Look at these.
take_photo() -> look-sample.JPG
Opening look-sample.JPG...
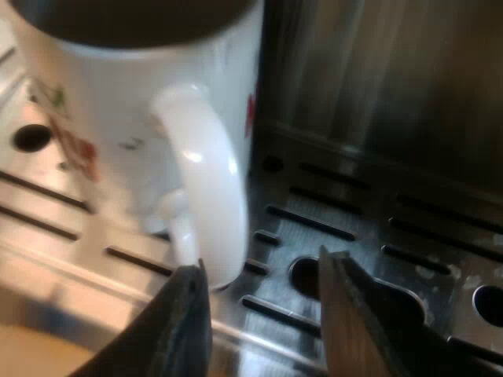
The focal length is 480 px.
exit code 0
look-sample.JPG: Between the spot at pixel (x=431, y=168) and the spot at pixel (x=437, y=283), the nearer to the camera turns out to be the spot at pixel (x=437, y=283).
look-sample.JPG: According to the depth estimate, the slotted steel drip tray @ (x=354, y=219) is 22.3 cm from the camera.
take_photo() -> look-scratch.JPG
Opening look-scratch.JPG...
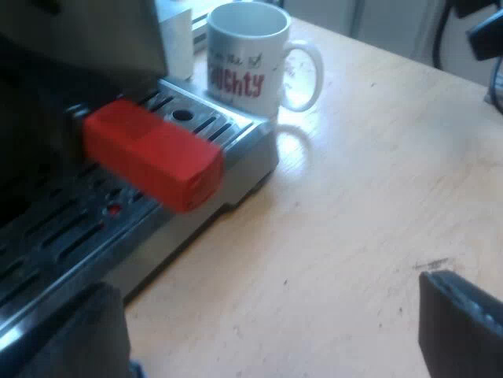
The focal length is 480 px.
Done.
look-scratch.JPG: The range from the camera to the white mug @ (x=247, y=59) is 41.0 cm.
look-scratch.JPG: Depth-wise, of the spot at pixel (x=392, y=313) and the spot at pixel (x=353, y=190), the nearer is the spot at pixel (x=392, y=313).
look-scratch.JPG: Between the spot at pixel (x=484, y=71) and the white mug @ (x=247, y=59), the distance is 34.4 cm.
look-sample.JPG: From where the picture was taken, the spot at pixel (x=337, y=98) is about 22.8 cm away.
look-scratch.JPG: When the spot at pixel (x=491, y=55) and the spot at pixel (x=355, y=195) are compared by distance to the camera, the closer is the spot at pixel (x=491, y=55).
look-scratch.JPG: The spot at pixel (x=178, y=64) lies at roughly 52.8 cm from the camera.
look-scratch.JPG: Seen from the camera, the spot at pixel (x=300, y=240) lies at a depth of 37.5 cm.
